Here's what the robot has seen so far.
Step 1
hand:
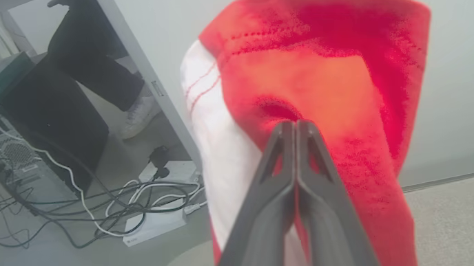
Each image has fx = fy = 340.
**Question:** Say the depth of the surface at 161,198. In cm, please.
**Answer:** 125.4 centimeters.

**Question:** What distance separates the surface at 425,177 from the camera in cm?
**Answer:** 71.5 centimeters.

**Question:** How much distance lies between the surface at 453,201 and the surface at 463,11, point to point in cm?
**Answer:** 33.1 centimeters.

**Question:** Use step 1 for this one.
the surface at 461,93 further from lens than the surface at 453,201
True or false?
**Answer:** True.

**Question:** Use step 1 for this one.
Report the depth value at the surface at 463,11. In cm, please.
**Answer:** 49.3 centimeters.

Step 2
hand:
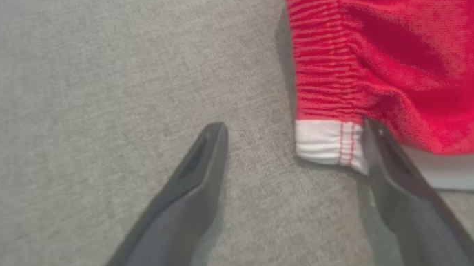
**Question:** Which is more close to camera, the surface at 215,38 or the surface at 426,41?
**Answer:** The surface at 426,41.

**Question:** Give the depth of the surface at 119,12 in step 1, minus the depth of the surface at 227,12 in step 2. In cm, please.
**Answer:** 43.1 centimeters.

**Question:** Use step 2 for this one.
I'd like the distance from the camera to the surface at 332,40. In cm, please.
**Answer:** 9.9 centimeters.

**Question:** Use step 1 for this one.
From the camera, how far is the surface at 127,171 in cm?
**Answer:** 158.8 centimeters.

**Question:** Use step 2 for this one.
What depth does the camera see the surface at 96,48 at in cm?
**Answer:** 14.9 centimeters.

